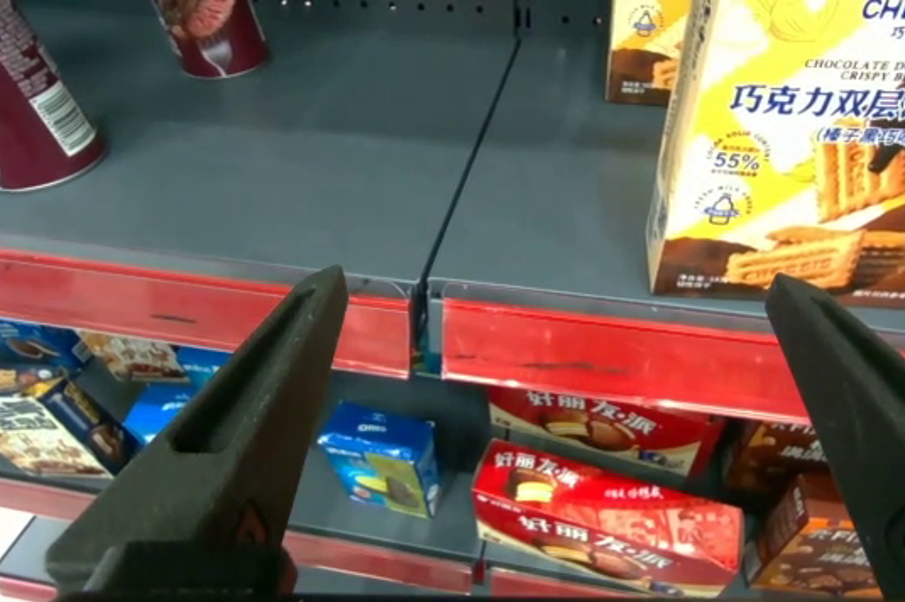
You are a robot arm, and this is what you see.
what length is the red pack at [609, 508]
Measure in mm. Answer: About 243 millimeters
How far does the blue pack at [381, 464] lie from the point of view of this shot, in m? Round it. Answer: About 0.55 meters
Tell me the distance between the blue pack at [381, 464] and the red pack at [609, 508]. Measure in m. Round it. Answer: About 0.23 meters
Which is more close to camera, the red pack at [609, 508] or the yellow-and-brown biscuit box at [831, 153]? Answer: The yellow-and-brown biscuit box
